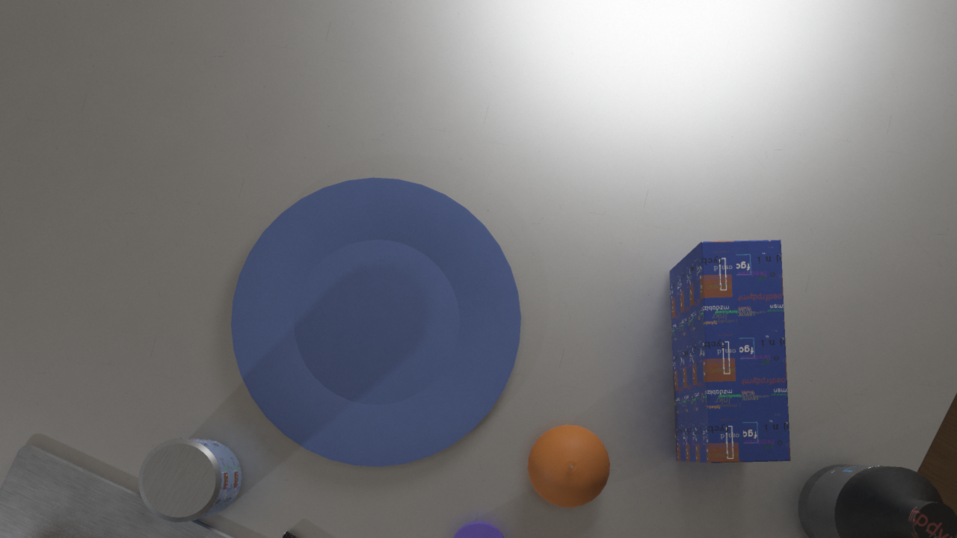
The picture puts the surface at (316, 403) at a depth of 1.45m.
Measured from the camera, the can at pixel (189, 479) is 1.33m away.
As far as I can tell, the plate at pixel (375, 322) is 1.46m from the camera.
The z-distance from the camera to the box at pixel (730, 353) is 1.25m.
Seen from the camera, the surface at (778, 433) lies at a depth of 1.24m.
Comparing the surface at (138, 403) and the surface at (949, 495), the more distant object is the surface at (949, 495).
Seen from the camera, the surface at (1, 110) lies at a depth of 1.49m.
